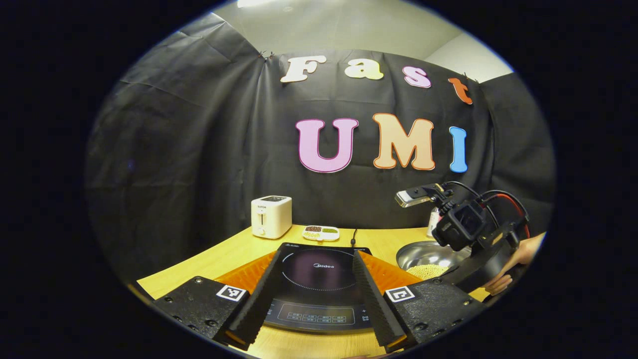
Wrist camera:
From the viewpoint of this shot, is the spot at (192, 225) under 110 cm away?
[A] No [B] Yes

B

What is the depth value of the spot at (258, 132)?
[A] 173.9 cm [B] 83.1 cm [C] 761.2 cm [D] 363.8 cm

B

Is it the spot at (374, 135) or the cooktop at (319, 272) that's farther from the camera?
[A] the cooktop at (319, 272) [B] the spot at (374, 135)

B

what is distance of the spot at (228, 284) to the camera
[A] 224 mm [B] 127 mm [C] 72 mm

C

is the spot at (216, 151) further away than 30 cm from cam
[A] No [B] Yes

B

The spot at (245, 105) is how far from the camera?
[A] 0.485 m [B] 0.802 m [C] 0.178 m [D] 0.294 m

B

